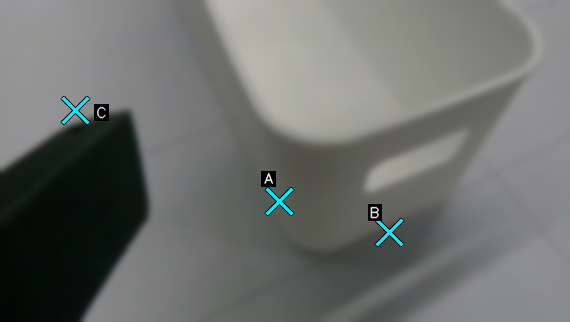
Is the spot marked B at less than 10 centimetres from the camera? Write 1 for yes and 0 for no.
0
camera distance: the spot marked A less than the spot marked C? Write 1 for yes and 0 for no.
1
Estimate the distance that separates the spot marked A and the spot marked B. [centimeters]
6.2 centimetres.
